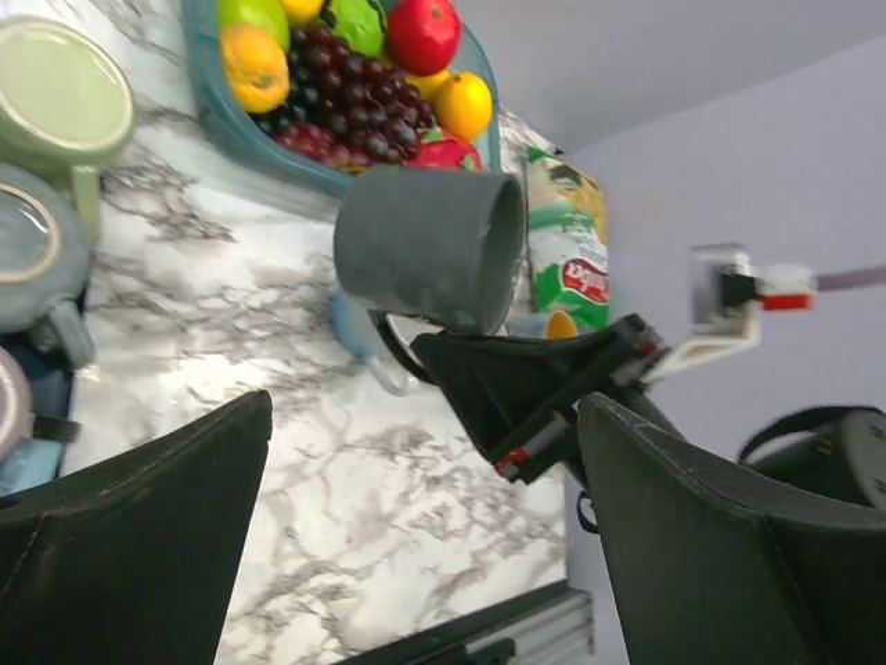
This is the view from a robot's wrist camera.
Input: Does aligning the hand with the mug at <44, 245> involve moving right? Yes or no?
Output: No.
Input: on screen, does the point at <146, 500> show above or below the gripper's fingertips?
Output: Below.
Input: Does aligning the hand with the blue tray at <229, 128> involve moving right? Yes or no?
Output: No.
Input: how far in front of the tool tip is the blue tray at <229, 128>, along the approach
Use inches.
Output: 11.6 inches.
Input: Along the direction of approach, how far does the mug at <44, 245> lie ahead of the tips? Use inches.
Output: 5.8 inches.
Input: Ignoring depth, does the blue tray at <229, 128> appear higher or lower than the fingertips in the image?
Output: Higher.
